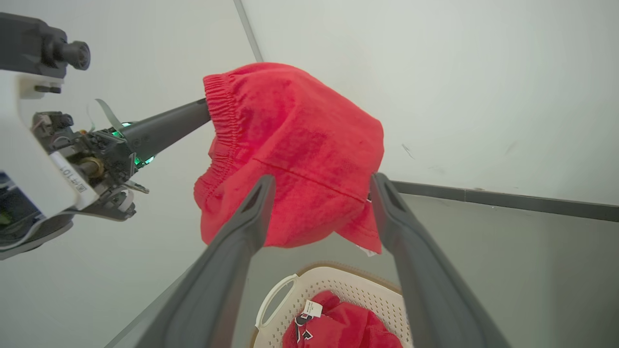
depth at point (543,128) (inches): 20.1
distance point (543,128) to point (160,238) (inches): 39.0
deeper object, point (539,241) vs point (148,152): point (539,241)
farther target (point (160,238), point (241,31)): point (241,31)
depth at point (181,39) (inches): 25.1
